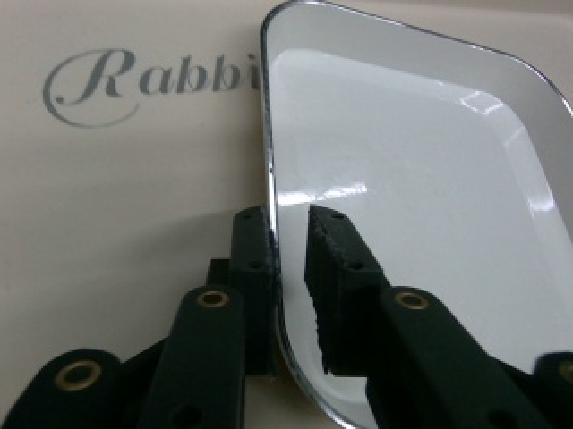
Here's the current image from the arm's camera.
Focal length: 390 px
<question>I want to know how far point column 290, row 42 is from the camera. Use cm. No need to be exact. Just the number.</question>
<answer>17</answer>
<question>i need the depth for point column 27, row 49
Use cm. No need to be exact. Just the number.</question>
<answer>12</answer>
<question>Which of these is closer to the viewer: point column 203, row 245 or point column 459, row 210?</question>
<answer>point column 203, row 245</answer>
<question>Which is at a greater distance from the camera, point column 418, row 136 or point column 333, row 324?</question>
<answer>point column 418, row 136</answer>
